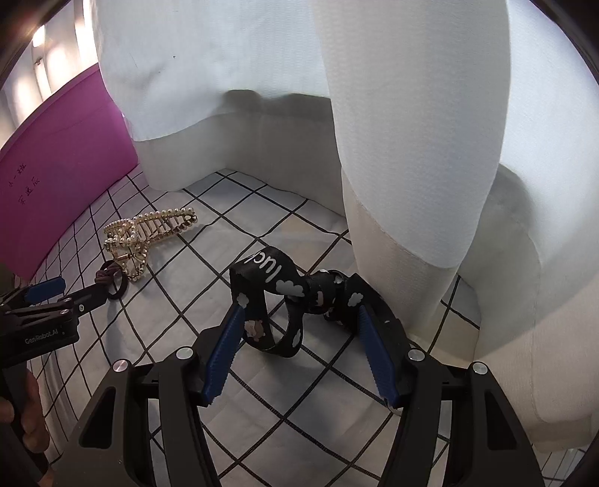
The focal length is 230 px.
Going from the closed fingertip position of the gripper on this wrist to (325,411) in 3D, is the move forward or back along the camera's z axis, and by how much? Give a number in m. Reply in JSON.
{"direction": "back", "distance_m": 0.027}

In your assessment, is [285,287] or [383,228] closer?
[383,228]

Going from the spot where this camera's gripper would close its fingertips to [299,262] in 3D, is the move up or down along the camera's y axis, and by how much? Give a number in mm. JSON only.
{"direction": "up", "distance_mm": 32}

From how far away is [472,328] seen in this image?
120mm

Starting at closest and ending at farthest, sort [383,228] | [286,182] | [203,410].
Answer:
[383,228], [203,410], [286,182]

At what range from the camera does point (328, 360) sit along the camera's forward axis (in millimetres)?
119

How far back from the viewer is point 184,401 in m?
0.051

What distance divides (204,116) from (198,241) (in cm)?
12.3

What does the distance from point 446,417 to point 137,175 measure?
41.4 centimetres

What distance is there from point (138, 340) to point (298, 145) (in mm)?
190

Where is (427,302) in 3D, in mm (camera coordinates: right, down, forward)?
(57, 21, 92)

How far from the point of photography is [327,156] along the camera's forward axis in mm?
155

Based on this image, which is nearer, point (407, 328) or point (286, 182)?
point (407, 328)

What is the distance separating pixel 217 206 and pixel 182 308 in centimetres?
9.9

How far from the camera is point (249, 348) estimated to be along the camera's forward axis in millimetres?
125

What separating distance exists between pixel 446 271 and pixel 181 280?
16.5cm

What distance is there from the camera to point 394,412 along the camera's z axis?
97mm

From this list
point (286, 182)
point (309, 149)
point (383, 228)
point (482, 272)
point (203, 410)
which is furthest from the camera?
point (286, 182)

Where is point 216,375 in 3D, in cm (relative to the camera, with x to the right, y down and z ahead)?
(-3.0, 4.3, 7.0)

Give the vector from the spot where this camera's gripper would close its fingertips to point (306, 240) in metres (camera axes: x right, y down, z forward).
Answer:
(0.003, -0.047, 0.039)

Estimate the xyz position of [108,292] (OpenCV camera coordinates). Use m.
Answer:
(-0.169, 0.033, 0.148)

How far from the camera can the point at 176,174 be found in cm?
20.8

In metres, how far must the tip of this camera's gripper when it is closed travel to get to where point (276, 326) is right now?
0.017

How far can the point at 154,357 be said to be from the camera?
0.121m

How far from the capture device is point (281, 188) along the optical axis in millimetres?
204

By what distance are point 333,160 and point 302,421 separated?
0.166 metres

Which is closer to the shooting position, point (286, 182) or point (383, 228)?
point (383, 228)
